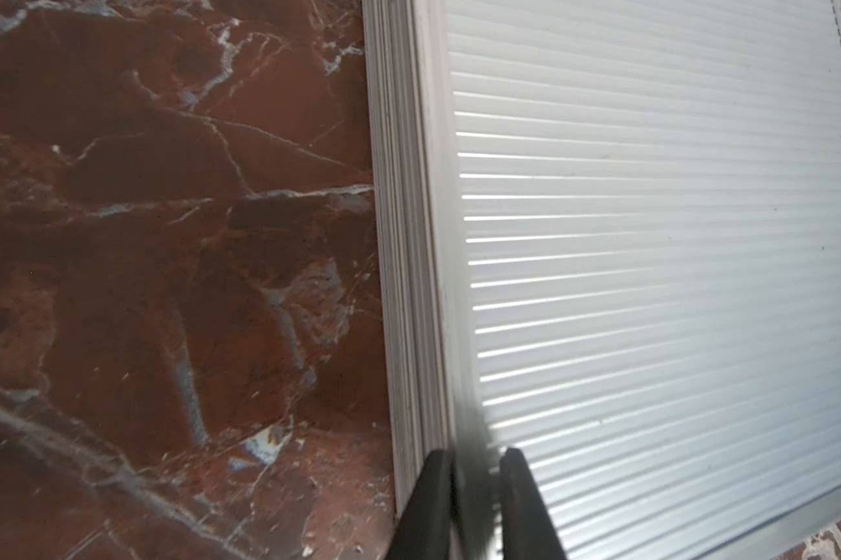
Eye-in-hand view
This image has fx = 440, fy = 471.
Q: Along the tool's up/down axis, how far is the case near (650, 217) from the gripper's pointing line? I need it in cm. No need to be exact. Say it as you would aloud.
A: Three centimetres up.
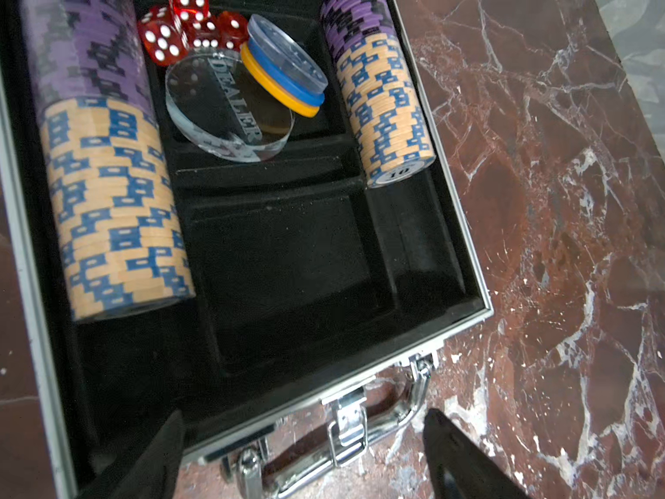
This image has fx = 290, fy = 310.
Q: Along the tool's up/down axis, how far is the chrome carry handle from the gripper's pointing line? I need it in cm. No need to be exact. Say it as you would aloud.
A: Four centimetres down.
